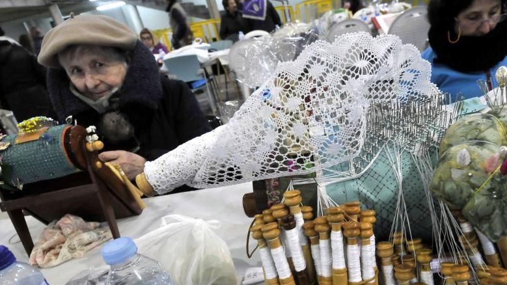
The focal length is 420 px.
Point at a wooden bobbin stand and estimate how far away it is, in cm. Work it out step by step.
Position in the image: (71, 193)
Edges: (1, 210), (121, 181)
Size in pixels = √((121 − 1)² + (210 − 181)²) = 123 px
Real size ≈ 20.9 cm
Distance = focal length × real size / size in pixels = 420 × 20.9 / 123 = 71.4 cm
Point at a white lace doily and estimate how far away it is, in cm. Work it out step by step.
Position in the image: (301, 116)
Edges: (155, 189), (418, 53)
Size in pixels = √((418 − 155)² + (189 − 53)²) = 296 px
Real size ≈ 29.6 cm
Distance = focal length × real size / size in pixels = 420 × 29.6 / 296 = 42.0 cm
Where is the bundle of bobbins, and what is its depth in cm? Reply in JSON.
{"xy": [327, 273], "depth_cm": 37.3}
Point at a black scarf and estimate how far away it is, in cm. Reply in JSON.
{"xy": [472, 47], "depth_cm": 89.1}
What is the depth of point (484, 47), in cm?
88.3
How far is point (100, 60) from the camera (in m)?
0.833
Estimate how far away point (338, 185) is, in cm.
42.6
